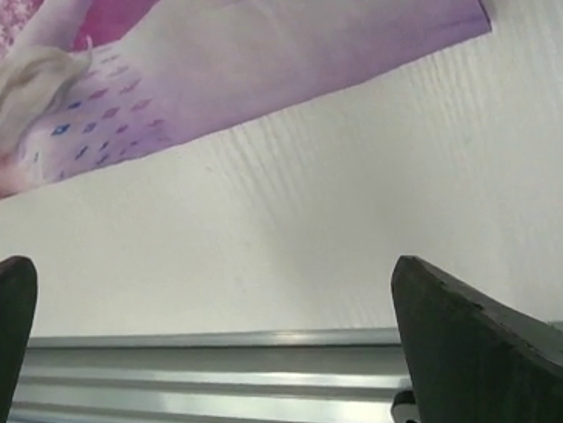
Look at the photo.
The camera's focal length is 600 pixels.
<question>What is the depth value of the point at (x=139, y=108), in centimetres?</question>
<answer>28.6 centimetres, roughly.</answer>
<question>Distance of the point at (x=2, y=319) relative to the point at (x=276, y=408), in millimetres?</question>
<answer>Close to 280 millimetres.</answer>
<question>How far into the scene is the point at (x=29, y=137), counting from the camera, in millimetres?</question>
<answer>Approximately 318 millimetres.</answer>
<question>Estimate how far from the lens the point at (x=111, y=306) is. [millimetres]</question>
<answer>I'd say 390 millimetres.</answer>
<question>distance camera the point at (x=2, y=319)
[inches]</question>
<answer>Estimated at 4.8 inches.</answer>
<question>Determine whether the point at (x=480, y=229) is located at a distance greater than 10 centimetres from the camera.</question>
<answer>Yes</answer>
